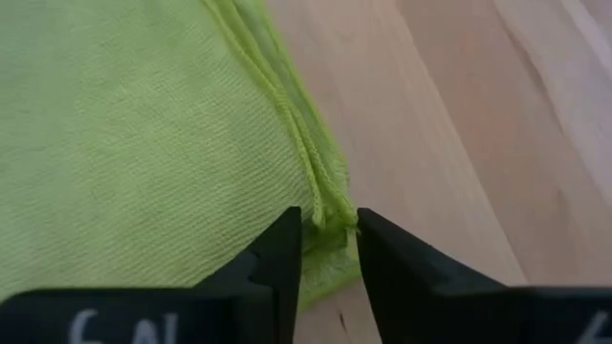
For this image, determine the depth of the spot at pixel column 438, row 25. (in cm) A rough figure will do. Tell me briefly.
Looks like 15 cm.
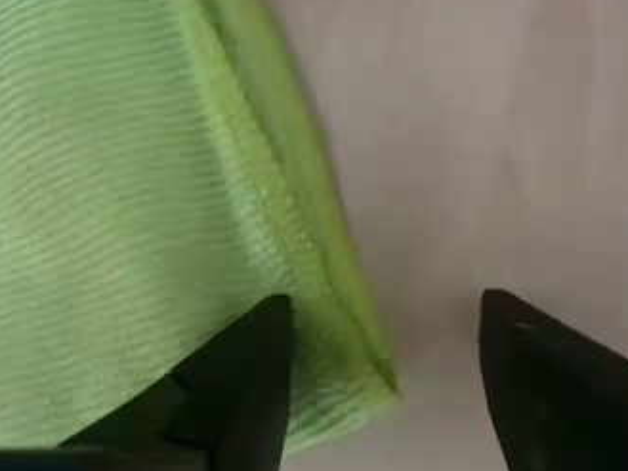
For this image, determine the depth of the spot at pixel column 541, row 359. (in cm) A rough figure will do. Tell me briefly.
Looks like 8 cm.
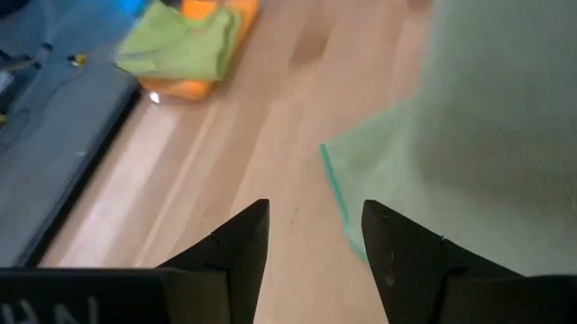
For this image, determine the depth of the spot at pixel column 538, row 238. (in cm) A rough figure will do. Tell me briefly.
Looks like 22 cm.
